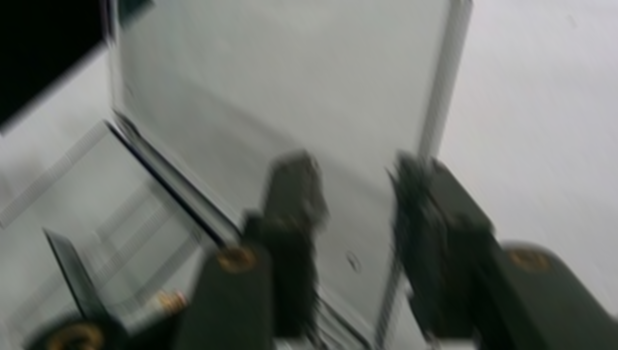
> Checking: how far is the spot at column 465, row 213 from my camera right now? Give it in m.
roughly 0.075 m
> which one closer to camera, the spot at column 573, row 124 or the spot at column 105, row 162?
the spot at column 573, row 124
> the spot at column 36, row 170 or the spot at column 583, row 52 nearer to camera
the spot at column 583, row 52
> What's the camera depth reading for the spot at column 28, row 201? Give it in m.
roughly 0.205 m
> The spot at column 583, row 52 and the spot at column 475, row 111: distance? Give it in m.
roughly 0.051 m
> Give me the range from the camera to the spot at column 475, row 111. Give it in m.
roughly 0.183 m
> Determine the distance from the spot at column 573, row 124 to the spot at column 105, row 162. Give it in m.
roughly 0.215 m
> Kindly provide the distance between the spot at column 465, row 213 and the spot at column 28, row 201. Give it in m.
roughly 0.206 m
